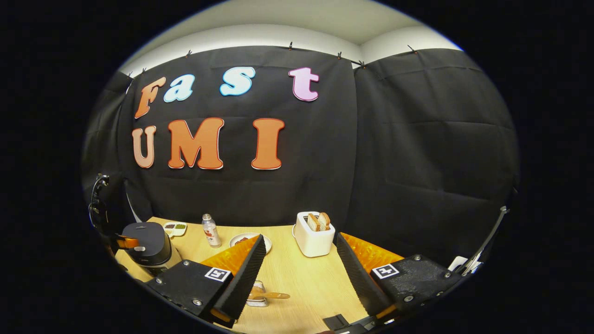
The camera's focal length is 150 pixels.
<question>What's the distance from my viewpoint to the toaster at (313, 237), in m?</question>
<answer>roughly 0.507 m</answer>
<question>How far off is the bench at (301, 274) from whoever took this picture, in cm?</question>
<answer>roughly 42.3 cm</answer>
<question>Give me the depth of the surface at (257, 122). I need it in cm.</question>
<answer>roughly 73.4 cm</answer>
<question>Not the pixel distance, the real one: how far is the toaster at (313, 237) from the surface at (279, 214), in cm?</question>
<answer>roughly 40.4 cm</answer>
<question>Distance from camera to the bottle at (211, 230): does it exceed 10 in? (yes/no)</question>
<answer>yes</answer>
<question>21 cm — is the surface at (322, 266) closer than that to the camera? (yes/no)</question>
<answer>no</answer>
